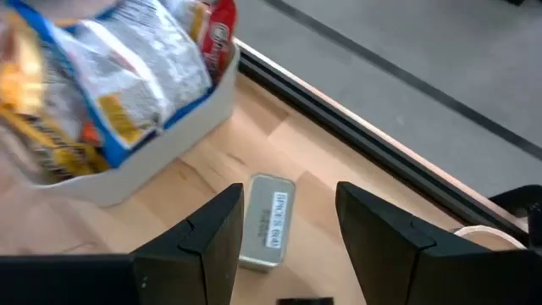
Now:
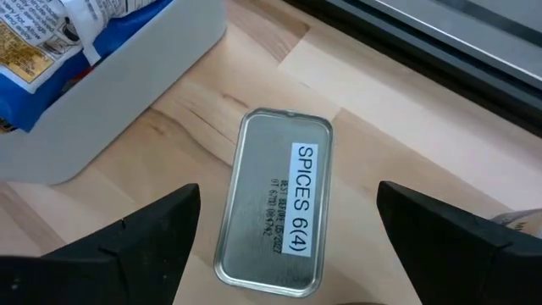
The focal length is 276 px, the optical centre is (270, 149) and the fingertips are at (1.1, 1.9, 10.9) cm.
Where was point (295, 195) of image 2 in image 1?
[274, 218]
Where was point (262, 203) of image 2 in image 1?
[258, 221]
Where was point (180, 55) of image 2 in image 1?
[204, 127]
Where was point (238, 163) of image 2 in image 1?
[247, 200]
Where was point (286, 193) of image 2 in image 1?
[270, 217]
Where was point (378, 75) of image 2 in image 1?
[331, 151]
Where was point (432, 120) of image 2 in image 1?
[363, 183]
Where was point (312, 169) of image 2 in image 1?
[283, 205]
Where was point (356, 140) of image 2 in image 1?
[311, 191]
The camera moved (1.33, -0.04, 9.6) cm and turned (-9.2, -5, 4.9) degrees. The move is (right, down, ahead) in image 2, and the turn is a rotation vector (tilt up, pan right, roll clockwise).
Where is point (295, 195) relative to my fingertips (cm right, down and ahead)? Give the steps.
Same point in image 1: (274, 218)
Lens distortion: small
Corrected for the turn = (274, 218) rotated by (9.2, 5, -4.9) degrees = (302, 171)
Disparity in y = 171 - 195 = -24 px
Pixels from centre = 171 - 149 = 22 px
Depth = (focal length * move down - pixels from centre * move ahead) / disparity = (276 * (-0.04) - 22 * 9.6) / (-24) = (-11.04 - 211.2) / (-24) = -222.24 / (-24) = 9.3 cm
Right of the camera = (x - centre x) * depth / focal length = (295 - 270) * 9.3 / 276 = 0.8 cm
Down from the camera = (y - centre y) * depth / focal length = (195 - 149) * 9.3 / 276 = 1.6 cm
Offset = (right, down, depth) - fingertips = (0.8, 1.6, 9.3) - (1.1, 1.9, 10.9) = (-0.3, -0.3, -1.6) cm
Between the fingers? yes
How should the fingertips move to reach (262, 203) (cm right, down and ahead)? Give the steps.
Same point in image 1: (258, 221)
Lens distortion: small
Corrected for the turn = (258, 221) rotated by (9.2, 5, -4.9) degrees = (286, 175)
Disparity in y = 175 - 203 = -28 px
Pixels from centre = 175 - 149 = 26 px
Depth = (focal length * move down - pixels from centre * move ahead) / disparity = (276 * (-0.04) - 26 * 9.6) / (-28) = (-11.04 - 249.6) / (-28) = -260.64 / (-28) = 9.3 cm
Right of the camera = (x - centre x) * depth / focal length = (262 - 270) * 9.3 / 276 = -0.3 cm
Down from the camera = (y - centre y) * depth / focal length = (203 - 149) * 9.3 / 276 = 1.8 cm
Offset = (right, down, depth) - fingertips = (-0.3, 1.8, 9.3) - (1.1, 1.9, 10.9) = (-1.4, -0.1, -1.6) cm
Between the fingers? yes
